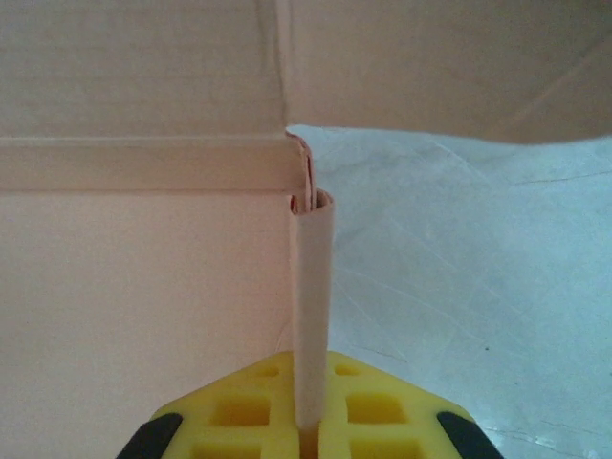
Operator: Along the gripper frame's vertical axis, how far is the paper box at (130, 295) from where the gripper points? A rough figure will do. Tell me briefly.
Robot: 1 cm up in the wrist view.
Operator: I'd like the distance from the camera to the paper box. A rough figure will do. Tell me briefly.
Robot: Estimated at 10 cm.
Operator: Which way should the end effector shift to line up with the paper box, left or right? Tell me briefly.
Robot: My answer: left.
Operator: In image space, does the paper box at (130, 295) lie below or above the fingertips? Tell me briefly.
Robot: In the picture, the paper box at (130, 295) is above the fingertips.
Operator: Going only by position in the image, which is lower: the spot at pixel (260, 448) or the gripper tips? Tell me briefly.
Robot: In the image, the spot at pixel (260, 448) appears lower than the gripper tips.
